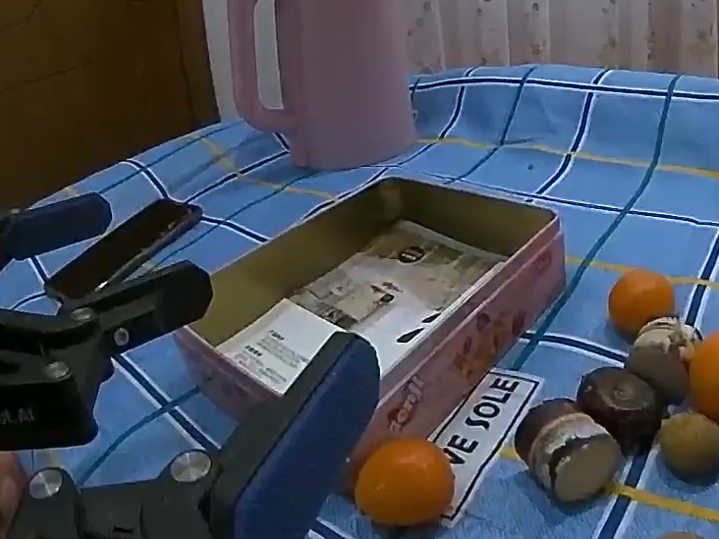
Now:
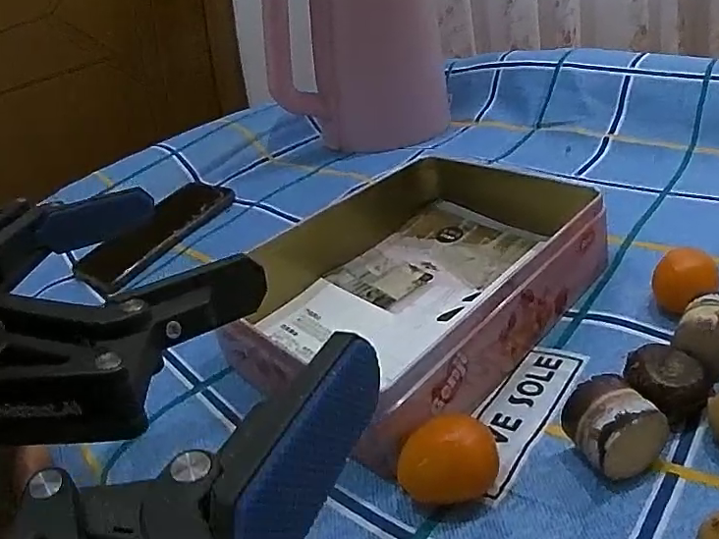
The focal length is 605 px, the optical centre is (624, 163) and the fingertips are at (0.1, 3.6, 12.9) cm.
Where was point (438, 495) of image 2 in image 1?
[395, 517]
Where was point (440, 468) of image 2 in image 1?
[397, 491]
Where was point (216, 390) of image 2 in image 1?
[183, 410]
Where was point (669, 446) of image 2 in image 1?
[622, 468]
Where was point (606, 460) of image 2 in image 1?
[557, 484]
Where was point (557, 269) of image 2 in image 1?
[514, 291]
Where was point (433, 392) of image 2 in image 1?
[390, 415]
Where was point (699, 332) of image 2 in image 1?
[652, 356]
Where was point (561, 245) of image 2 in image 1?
[518, 267]
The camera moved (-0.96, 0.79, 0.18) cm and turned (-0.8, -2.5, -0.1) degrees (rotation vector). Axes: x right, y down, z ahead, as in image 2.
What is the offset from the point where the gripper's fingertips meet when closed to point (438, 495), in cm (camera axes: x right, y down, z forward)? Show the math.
Match in image 1: (395, 517)
Lens distortion: too large to triangulate
Estimated depth ≈ 19.3 cm
Right of the camera ≈ -6.9 cm
Down from the camera ≈ 12.3 cm
From the fingertips = (right, down, depth) - fingertips = (-6.9, 12.3, 19.3) - (0.1, 3.6, 12.9) = (-7.0, 8.7, 6.4) cm
Between the fingers? no
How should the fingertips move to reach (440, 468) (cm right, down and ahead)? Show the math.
Match in image 1: (397, 491)
Lens distortion: too large to triangulate
Estimated depth ≈ 19.4 cm
Right of the camera ≈ -6.7 cm
Down from the camera ≈ 11.1 cm
From the fingertips = (right, down, depth) - fingertips = (-6.7, 11.1, 19.4) - (0.1, 3.6, 12.9) = (-6.8, 7.5, 6.5) cm
Between the fingers? no
